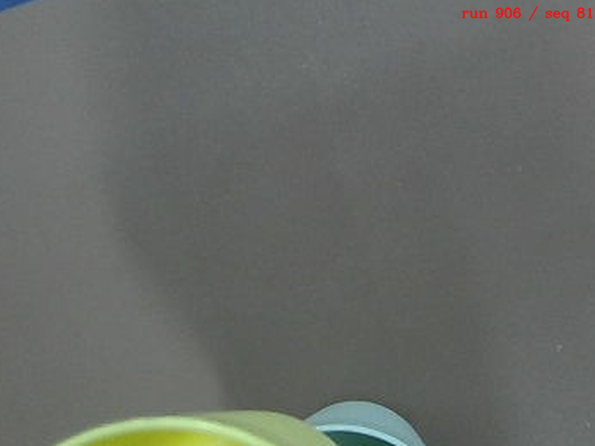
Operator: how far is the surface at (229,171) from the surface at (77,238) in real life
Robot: My estimate is 3in.
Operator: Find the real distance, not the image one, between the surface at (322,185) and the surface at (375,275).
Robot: The distance is about 2in.
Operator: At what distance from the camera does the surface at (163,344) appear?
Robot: It's 14in away.
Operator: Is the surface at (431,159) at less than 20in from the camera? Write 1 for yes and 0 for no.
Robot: 1
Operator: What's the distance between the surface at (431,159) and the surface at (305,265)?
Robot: About 3in.
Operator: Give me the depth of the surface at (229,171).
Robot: Roughly 14in.
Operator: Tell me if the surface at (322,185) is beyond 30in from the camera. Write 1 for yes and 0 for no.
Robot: 0
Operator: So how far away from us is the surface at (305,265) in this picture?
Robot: About 13in.
